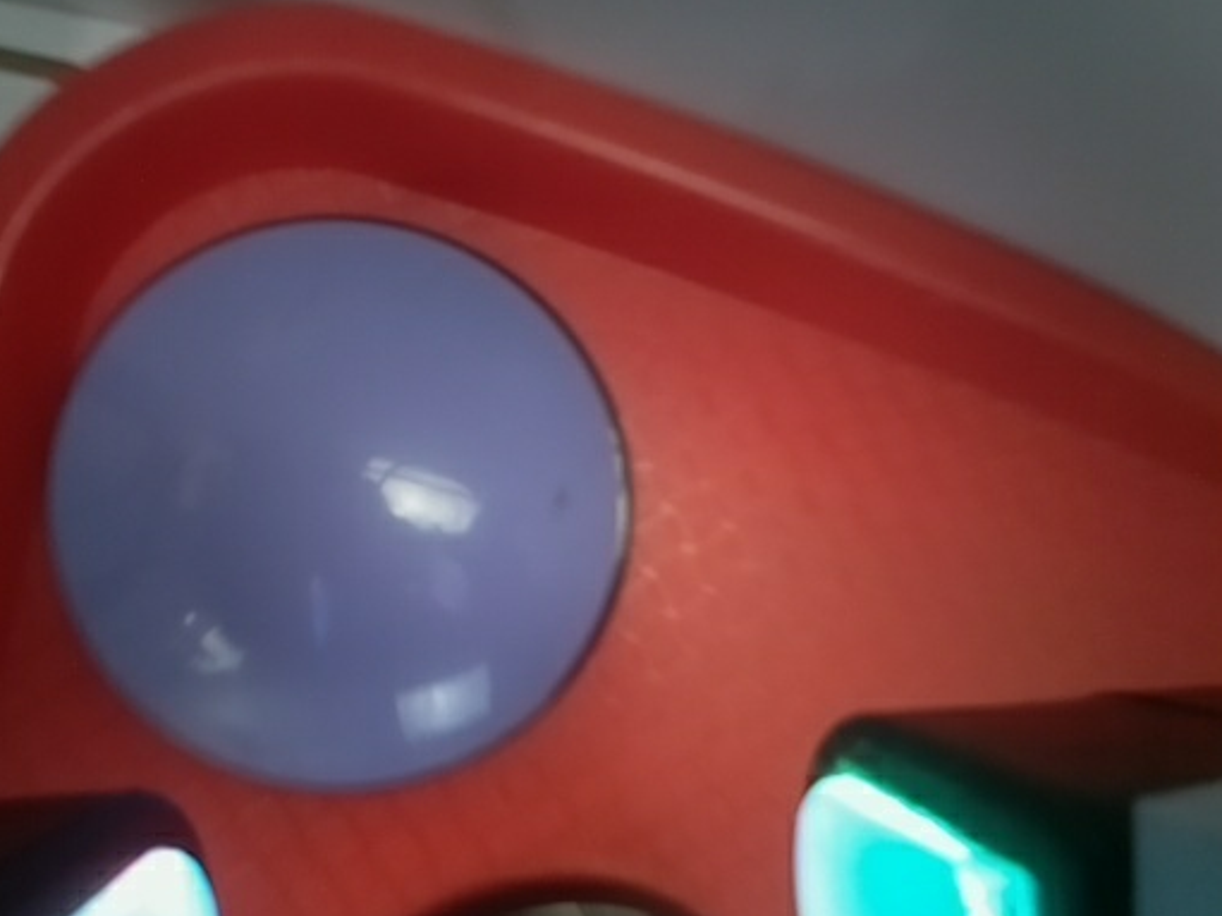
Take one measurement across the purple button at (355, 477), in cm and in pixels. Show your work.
Real span ≈ 7.3 cm
Edge pixels: (172, 735), (501, 273)
Span in pixels = √((501 − 172)² + (735 − 273)²) = 567 px
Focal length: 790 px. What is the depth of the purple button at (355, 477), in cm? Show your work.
Depth = focal length × real span ÷ span in pixels = 790 × 7.3 ÷ 567 = 10.2 cm
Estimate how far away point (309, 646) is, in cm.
9.8
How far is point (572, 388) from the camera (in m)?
0.101
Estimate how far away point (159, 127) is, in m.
0.114
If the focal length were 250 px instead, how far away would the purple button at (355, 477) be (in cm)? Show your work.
Depth = focal length × real span ÷ span in pixels = 250 × 7.3 ÷ 567 = 3.2 cm
